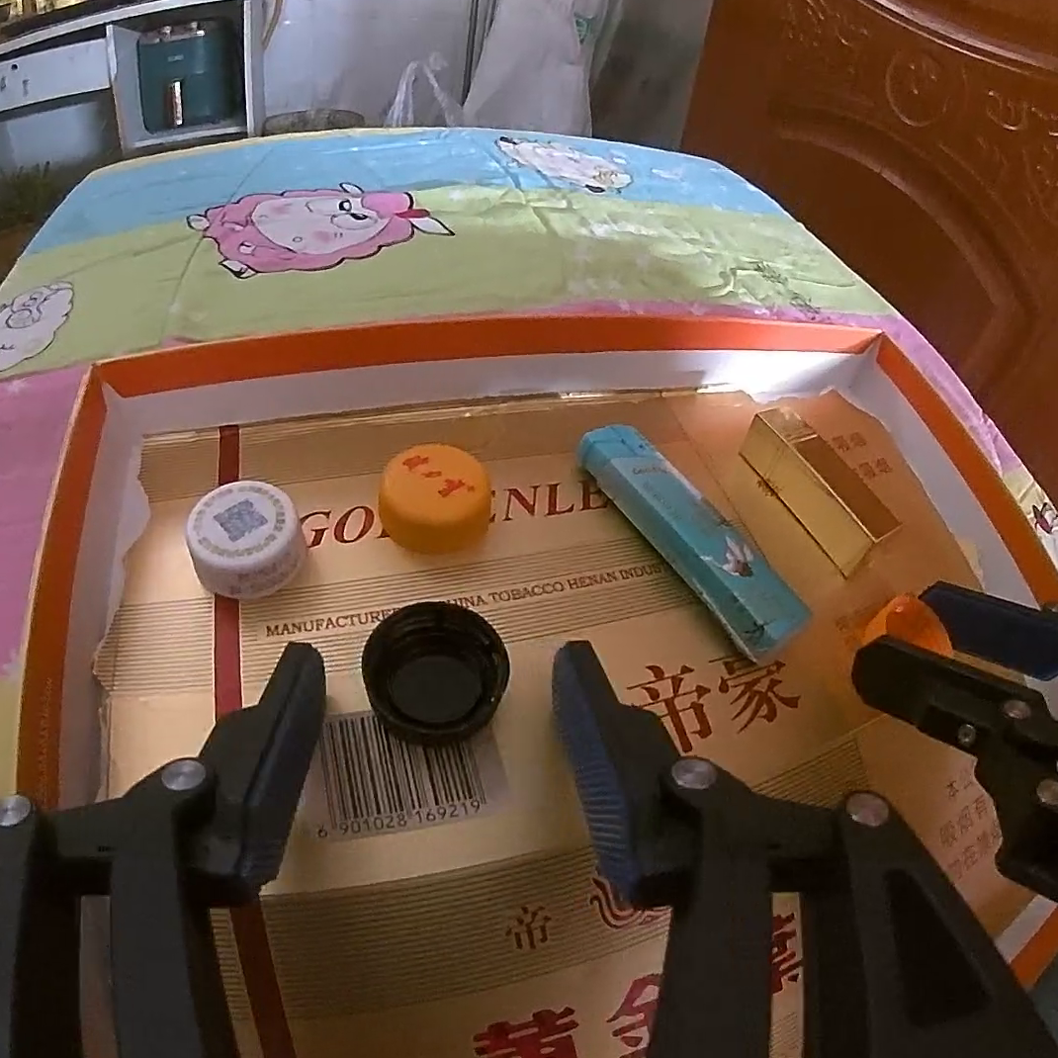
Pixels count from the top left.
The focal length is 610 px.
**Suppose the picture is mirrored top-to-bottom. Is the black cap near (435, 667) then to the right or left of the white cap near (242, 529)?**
right

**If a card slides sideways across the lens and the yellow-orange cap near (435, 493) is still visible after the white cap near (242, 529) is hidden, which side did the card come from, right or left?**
left

